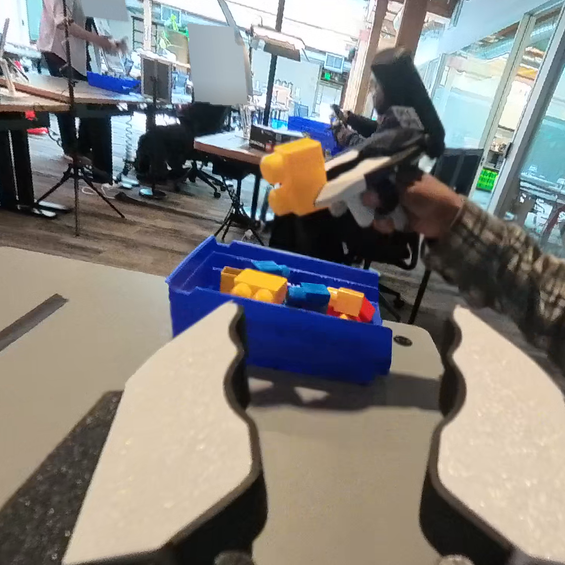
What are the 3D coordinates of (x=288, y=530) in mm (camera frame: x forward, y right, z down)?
(340, 7, 217)

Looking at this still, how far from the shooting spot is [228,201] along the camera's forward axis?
4.684 meters

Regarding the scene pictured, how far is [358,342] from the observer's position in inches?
20.80

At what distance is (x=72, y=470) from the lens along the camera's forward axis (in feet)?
0.246

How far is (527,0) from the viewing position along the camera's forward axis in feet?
14.352

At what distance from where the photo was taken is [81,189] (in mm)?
4016

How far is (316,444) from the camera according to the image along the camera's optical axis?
44.4cm

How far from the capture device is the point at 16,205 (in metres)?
3.217

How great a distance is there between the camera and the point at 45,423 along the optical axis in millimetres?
429

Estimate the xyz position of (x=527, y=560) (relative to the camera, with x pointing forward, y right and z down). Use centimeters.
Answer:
(5.1, 3.5, 4.0)

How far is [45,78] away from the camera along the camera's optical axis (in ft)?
12.230
